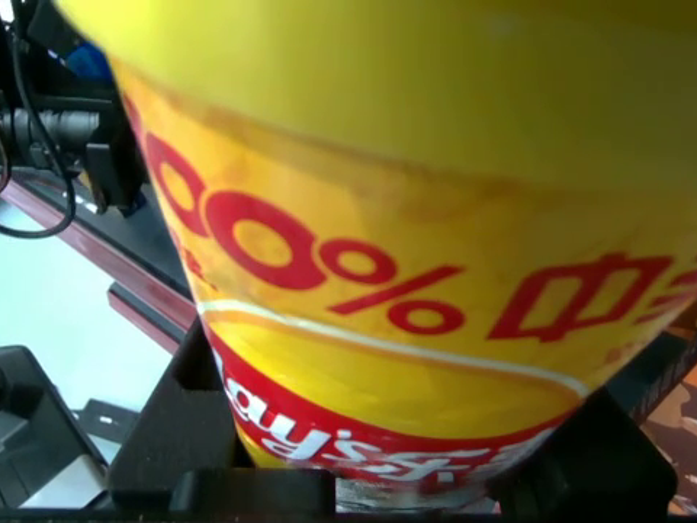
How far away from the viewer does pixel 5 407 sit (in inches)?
18.87

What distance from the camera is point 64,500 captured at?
1.355 ft

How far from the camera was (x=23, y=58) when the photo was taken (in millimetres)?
253

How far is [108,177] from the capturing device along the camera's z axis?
10.92 inches

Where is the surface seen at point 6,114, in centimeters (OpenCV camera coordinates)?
(-20.6, -8.9, 27.5)

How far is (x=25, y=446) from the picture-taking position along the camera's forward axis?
1.484 ft

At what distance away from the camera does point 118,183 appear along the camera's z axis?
0.922 feet

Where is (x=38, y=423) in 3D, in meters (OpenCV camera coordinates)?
(-0.315, 0.165, 0.467)

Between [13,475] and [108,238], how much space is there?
24.1 cm

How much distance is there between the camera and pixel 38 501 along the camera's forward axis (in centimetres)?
41.3

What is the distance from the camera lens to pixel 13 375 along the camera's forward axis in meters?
0.505

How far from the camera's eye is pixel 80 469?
430mm

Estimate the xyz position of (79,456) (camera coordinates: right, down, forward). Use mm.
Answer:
(-256, 186, 439)

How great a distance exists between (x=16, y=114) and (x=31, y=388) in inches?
13.62
